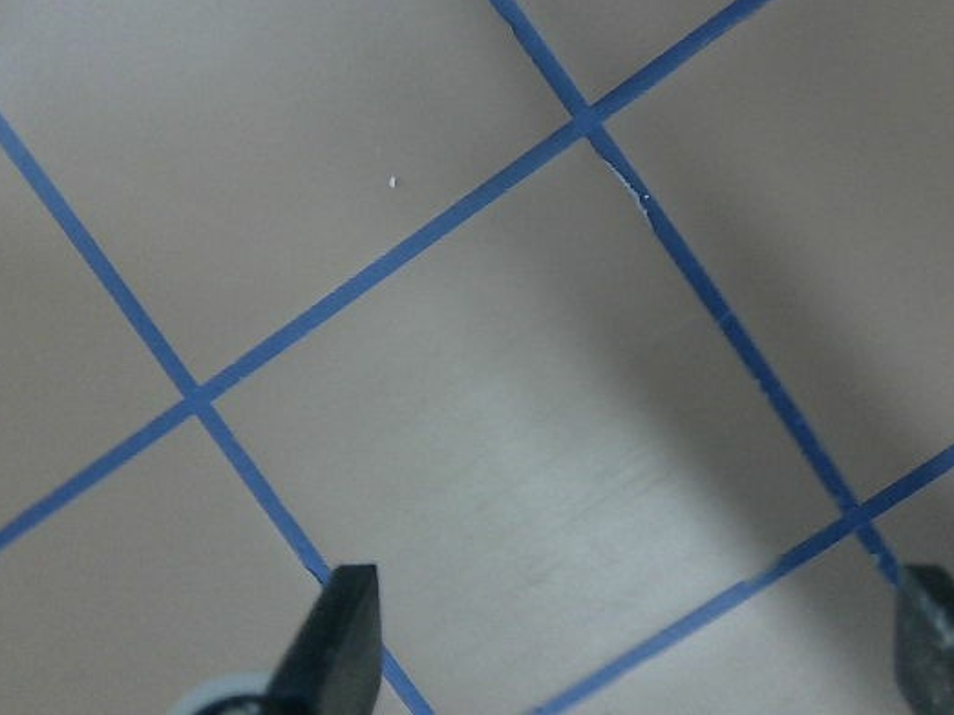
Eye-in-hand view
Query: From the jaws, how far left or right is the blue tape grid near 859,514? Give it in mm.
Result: 133 millimetres to the right or so.
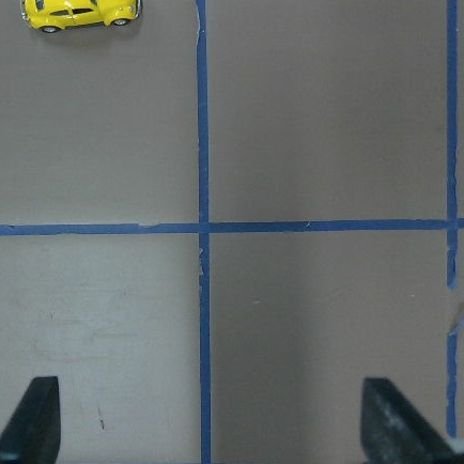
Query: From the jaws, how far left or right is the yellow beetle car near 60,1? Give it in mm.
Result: 114 millimetres to the left or so.
